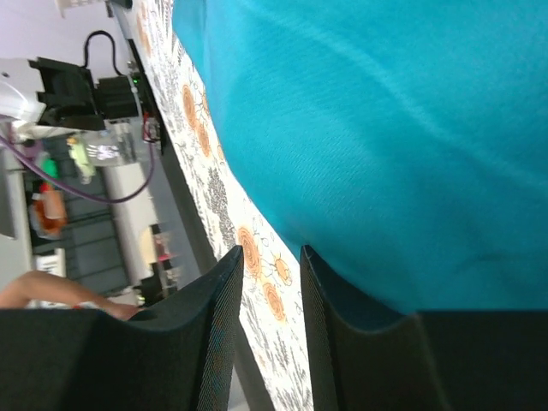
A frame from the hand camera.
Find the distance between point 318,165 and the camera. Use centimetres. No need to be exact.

Approximately 11 centimetres.

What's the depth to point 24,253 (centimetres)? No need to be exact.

Roughly 213 centimetres.

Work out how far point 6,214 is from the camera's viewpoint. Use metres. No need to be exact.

The camera is 0.89 metres from point 6,214.

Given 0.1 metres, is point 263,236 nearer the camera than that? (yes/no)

no

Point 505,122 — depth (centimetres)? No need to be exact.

The depth is 7 centimetres.

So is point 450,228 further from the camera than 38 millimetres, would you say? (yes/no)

yes

